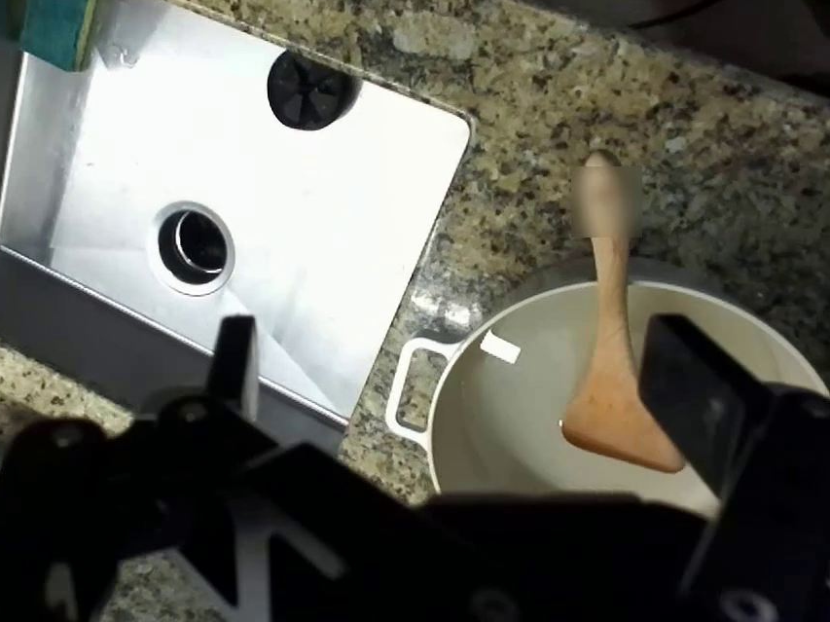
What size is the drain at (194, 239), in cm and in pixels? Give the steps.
Physical size: about 10.7 cm
Edge pixels: (194, 203), (194, 294)
Size in the image = 294 - 203 = 91 px
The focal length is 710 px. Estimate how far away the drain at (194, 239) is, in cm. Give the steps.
Distance from the camera = focal length * physical size / size in the image = 710 * 10.7 / 91 = 83.5 cm
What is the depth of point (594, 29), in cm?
48.5
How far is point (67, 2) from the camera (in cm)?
75.6
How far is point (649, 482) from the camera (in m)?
0.546
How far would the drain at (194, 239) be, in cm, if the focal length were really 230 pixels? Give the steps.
Distance from the camera = focal length * physical size / size in the image = 230 * 10.7 / 91 = 27.0 cm
